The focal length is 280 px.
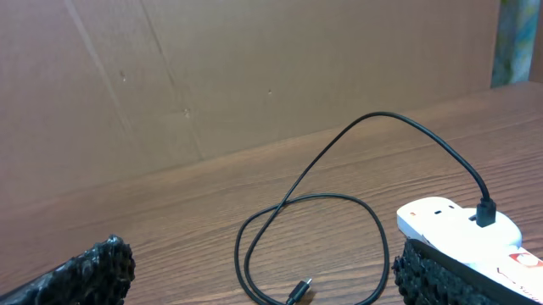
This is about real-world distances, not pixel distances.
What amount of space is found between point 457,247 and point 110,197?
24.85 inches

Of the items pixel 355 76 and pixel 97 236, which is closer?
pixel 97 236

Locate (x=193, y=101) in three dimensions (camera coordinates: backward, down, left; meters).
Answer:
(-0.606, -0.110, 0.166)

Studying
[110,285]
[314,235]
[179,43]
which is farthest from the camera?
[179,43]

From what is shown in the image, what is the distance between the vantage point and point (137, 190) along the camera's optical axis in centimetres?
60.5

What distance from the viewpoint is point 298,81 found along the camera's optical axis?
59.2 centimetres

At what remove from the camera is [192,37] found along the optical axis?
55.4cm

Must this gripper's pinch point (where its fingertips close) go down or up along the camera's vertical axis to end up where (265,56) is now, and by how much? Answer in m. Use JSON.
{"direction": "up", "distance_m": 0.232}

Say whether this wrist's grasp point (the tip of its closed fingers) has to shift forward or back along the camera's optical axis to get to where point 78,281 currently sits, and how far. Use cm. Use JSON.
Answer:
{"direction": "back", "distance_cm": 2.7}

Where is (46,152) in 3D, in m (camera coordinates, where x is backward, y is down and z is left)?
(-0.647, 0.004, 0.529)

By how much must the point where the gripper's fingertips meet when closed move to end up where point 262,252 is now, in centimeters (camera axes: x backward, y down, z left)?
(-25.3, 9.4, 0.8)

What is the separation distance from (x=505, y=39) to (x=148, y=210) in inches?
31.41

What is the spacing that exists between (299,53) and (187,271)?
449 millimetres

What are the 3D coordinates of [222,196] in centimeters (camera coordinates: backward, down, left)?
(-48.8, 8.1, 8.2)

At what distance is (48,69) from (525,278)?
0.801 meters

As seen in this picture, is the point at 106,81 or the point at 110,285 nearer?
the point at 110,285

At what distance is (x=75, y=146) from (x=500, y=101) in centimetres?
92.3

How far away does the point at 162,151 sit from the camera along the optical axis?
25.63 inches

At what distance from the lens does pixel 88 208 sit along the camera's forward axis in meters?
0.580

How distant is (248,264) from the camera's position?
335mm

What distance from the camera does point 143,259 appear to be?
393 millimetres

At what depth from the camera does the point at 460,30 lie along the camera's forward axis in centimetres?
55.3

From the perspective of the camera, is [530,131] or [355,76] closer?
[530,131]

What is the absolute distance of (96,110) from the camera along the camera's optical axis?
2.003ft

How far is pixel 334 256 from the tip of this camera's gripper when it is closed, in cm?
24.8

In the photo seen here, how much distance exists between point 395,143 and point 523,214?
221 mm

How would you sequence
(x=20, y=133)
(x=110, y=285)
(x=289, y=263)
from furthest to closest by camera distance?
(x=20, y=133)
(x=289, y=263)
(x=110, y=285)
